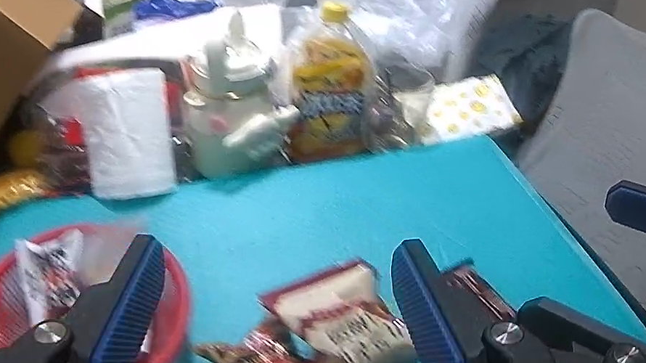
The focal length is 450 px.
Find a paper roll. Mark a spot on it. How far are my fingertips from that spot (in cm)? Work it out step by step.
Where the fingertips would meet: pixel (272, 246), depth ≈ 13.1 cm
Paper roll: pixel (124, 115), depth ≈ 44.1 cm
Forward = object depth - fingertip depth = 44.1 - 13.1 = 31.0 cm
Right of the fingertips ≈ -15.3 cm
Down from the fingertips ≈ -5.0 cm
Total distance = sqrt(forward^2 + right^2 + down^2) = sqrt(31.0^2 + (-15.3)^2 + (-5.0)^2) = 34.9 cm
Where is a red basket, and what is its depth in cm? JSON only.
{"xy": [3, 318], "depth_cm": 30.2}
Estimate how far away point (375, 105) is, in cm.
51.5
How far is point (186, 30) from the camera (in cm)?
53.0
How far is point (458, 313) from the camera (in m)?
0.08
